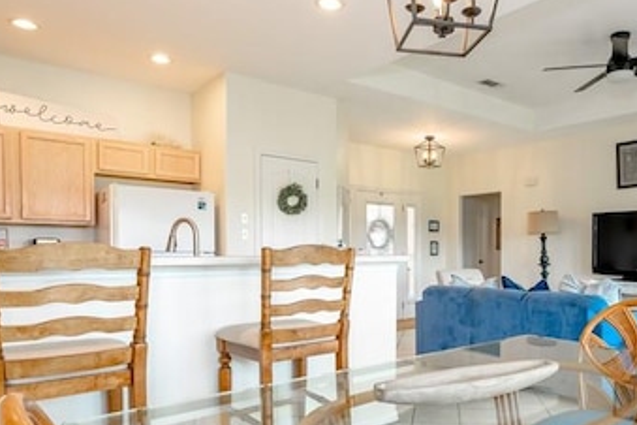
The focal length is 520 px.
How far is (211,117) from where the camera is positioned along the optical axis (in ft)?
16.3

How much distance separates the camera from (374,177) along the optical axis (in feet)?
24.3

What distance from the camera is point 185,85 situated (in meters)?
5.16

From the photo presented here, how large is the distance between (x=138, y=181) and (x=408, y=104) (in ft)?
8.53

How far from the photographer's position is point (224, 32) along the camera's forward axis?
12.8 ft

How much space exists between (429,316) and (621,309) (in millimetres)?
2723

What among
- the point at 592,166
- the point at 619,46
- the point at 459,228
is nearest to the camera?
the point at 619,46

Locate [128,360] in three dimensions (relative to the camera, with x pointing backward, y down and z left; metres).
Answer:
(-1.83, 0.49, 0.60)

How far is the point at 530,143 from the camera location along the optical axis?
22.1 ft

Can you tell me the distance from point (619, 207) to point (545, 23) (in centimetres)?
290

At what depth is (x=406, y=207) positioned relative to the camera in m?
7.70

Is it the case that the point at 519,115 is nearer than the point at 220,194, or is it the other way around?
the point at 220,194

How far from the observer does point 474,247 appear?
826 centimetres

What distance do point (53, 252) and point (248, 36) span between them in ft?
8.50

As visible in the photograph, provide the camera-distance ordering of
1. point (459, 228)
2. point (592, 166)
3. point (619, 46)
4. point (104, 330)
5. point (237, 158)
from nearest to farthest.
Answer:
point (104, 330), point (619, 46), point (237, 158), point (592, 166), point (459, 228)

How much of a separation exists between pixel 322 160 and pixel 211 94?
3.58ft

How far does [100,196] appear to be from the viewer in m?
4.70

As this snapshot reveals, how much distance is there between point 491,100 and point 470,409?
4.87m

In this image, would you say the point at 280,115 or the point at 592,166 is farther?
the point at 592,166

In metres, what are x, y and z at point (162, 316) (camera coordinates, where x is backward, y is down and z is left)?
(-2.38, 0.46, 0.64)

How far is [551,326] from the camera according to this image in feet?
10.6

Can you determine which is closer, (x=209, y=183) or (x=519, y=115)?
(x=209, y=183)

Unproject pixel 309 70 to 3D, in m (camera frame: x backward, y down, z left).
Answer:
(-4.47, -1.13, 0.03)
